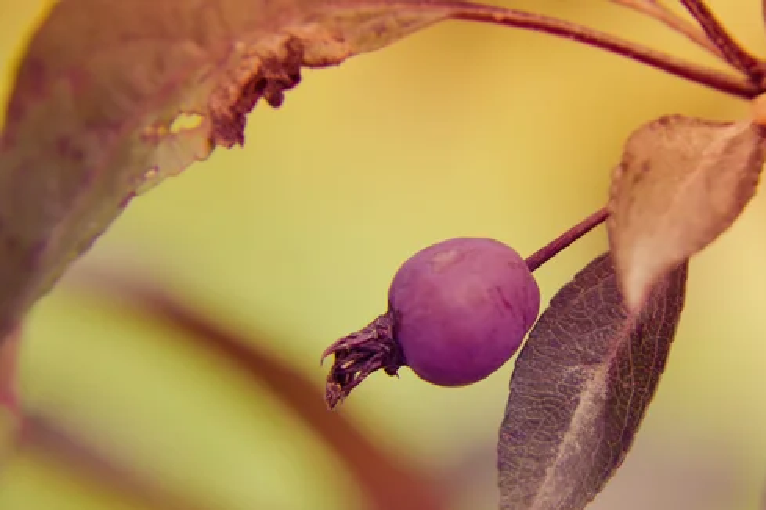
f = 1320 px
how far between the dark purple leaf seen at 580,401 and the small purple crabapple seen at 444,318
[mm] No need to be exact. About 14 millimetres.
i need the depth for the dark purple leaf seen at 580,401
[mm] No need to be exact. Estimated at 102 millimetres.
depth from camera for the small purple crabapple
[mm] No need to be exact. It's about 95 millimetres away.
please estimate depth for the point at 545,321
[mm] No need to be exact. 102 millimetres.
Determine whether the point at 597,348 or the point at 664,235 is closer to the camera. the point at 664,235
what's the real distance the point at 664,235 to the point at 597,348
[mm] No need to be exact. About 23 millimetres, straight-line.
What's the distance to the point at 494,341 from the camera position in mm? No need to be exact. It's about 96 millimetres away.
I need the actual distance from the point at 494,341 to the point at 545,321, not the on-screen one. [mm] No need to be exact. Just about 7 millimetres.
